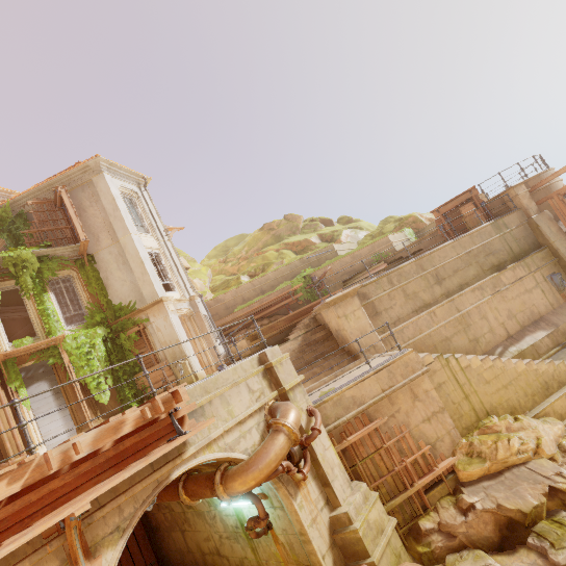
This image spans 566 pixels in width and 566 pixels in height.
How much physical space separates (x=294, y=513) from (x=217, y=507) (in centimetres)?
297

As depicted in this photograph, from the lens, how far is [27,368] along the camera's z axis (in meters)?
13.9

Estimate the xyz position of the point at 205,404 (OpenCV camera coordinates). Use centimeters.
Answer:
(-159, 247, 662)

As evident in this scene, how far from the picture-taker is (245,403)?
7.28 metres

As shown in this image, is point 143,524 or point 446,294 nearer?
point 143,524

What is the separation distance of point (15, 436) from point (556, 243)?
79.4ft

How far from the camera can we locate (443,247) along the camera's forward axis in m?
14.9

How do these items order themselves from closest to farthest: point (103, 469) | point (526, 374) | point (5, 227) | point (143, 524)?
point (103, 469)
point (526, 374)
point (143, 524)
point (5, 227)

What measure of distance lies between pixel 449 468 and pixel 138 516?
8242mm

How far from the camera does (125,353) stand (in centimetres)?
1606

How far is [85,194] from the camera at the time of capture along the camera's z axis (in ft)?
58.5

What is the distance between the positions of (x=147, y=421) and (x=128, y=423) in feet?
0.93

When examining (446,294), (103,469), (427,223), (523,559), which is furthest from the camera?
(427,223)

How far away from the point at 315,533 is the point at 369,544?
1251 mm

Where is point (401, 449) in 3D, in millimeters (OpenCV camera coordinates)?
(3235, 4613, 9099)

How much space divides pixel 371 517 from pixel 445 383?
175 inches

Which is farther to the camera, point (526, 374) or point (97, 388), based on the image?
point (97, 388)

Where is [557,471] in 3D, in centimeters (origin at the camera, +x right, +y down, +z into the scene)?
(694, 481, 850)

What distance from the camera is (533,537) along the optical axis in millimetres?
7595

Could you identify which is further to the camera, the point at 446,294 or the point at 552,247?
the point at 552,247

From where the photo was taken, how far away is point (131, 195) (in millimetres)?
19800

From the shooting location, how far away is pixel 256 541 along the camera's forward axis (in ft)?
26.1

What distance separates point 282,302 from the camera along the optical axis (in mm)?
20696
